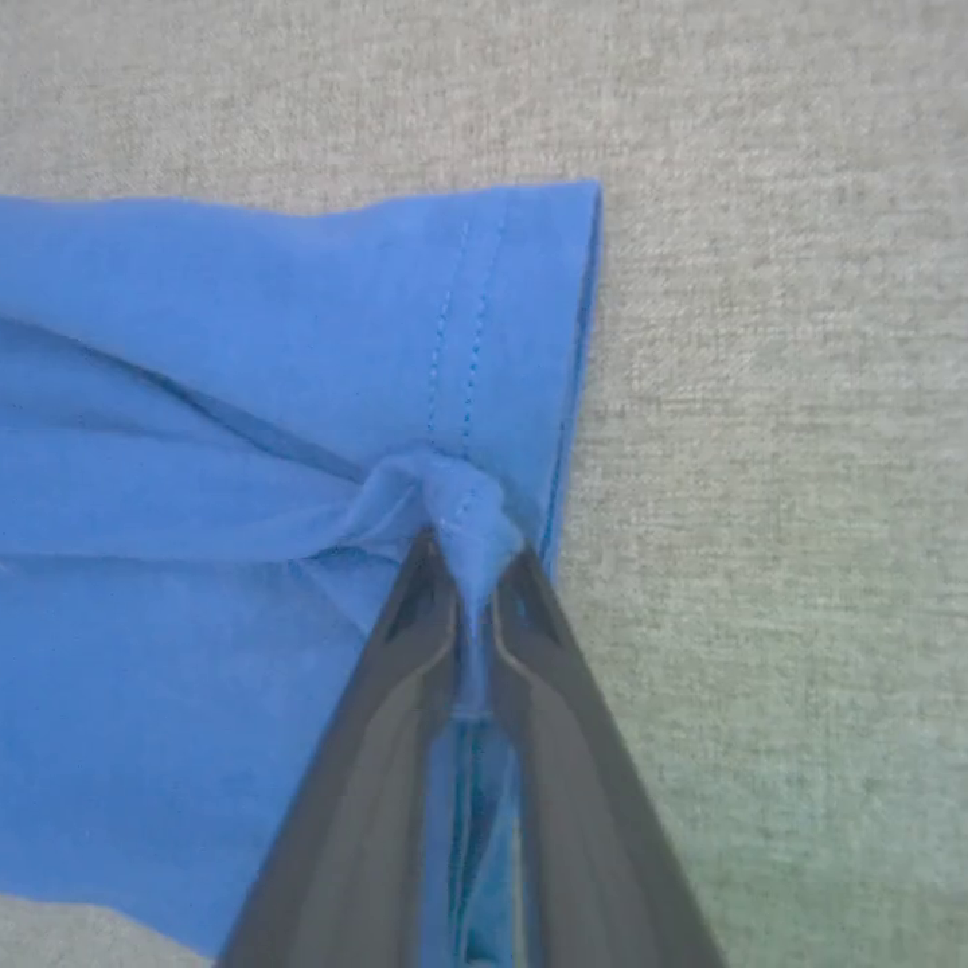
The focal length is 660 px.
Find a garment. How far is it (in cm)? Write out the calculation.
Pixel: (32, 452)
Endpoints: (83, 901), (92, 203)
Size in the image = √((92 − 83)² + (901 − 203)²) = 698 px
Physical size ≈ 13.3 cm
Depth = focal length × physical size / size in the image = 660 × 13.3 / 698 = 12.6 cm
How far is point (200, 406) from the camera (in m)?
0.116
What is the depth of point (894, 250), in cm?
8.6
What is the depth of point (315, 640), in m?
0.109
